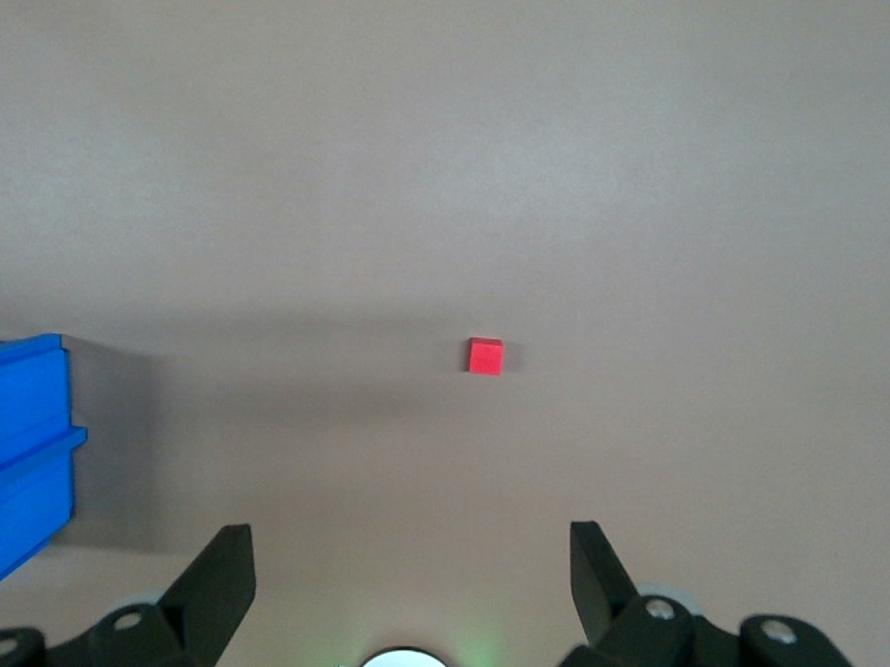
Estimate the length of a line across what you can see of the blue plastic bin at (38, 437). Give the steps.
Actual span: about 24.6 cm
Opposite edges: (43, 335), (43, 546)
Apparent span = 546 - 335 = 211 px
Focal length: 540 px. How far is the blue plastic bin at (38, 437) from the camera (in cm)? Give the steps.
Depth = focal length * actual span / apparent span = 540 * 24.6 / 211 = 63.0 cm
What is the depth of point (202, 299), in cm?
62.7
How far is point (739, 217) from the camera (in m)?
0.604
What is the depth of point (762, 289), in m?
0.619
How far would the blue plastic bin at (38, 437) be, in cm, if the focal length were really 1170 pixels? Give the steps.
Depth = focal length * actual span / apparent span = 1170 * 24.6 / 211 = 136.4 cm
